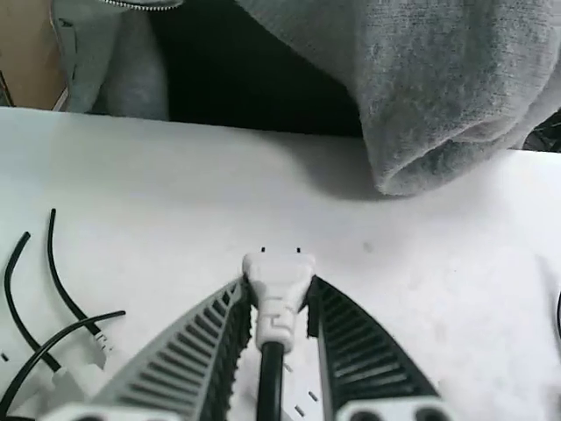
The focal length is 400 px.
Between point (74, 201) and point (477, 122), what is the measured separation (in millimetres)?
310

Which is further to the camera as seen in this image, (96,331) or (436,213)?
(436,213)

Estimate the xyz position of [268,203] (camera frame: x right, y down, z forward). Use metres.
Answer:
(-0.003, -0.002, 0.329)

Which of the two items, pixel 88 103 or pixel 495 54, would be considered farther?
pixel 88 103

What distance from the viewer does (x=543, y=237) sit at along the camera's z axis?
0.340m

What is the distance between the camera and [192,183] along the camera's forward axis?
34.5 cm

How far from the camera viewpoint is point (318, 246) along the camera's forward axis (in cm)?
30.2

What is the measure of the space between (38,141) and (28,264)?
4.83 inches

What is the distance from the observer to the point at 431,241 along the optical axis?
317 mm

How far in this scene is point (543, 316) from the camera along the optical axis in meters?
0.291

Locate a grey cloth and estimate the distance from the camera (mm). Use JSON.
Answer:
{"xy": [456, 87], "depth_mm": 272}

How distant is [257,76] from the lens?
0.390 metres

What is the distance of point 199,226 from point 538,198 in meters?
0.311

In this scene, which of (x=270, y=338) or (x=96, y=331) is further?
(x=96, y=331)

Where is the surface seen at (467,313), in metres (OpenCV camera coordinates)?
(0.138, 0.075, 0.282)

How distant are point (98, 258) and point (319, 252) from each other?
161 millimetres

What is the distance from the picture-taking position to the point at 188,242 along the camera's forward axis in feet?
1.000

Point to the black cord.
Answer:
(270, 386)

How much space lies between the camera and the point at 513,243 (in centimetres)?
33.0

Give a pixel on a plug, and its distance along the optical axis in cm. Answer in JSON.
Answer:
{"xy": [279, 267], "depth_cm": 12.8}
